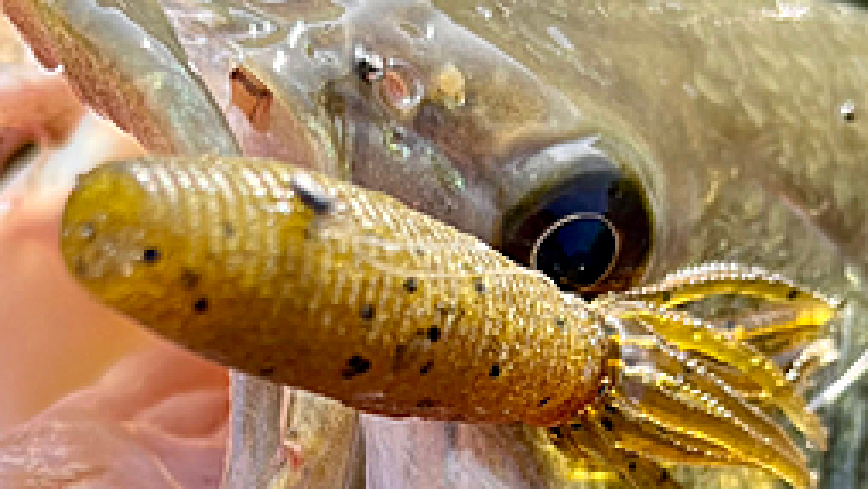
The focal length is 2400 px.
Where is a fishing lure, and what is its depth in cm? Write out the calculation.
Pixel: (459, 323)
Endpoints: (63, 220), (821, 432)
Size in the image = sqrt((821 - 63)**2 + (432 - 220)**2) = 787 px
Real size ~ 8.0 cm
Distance from the camera = focal length * real size / size in the image = 2400 * 8.0 / 787 = 24.4 cm
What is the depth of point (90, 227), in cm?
21.8
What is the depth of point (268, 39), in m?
0.273
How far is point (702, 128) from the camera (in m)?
0.319
